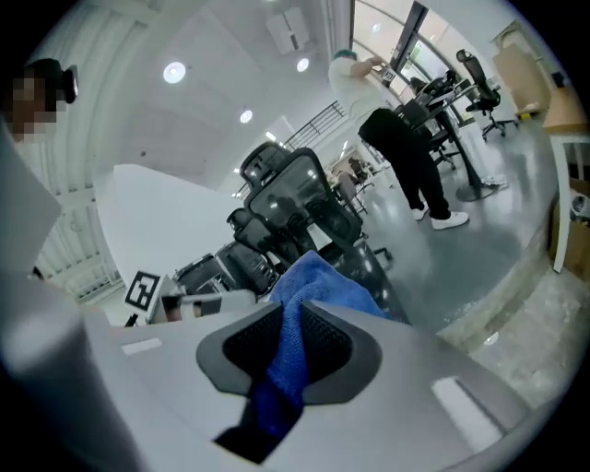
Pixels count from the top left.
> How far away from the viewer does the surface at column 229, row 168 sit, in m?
Approx. 4.90 meters.
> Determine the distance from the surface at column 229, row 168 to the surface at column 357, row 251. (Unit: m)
Approx. 5.96 meters.
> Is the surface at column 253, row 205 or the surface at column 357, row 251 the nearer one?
The surface at column 357, row 251.
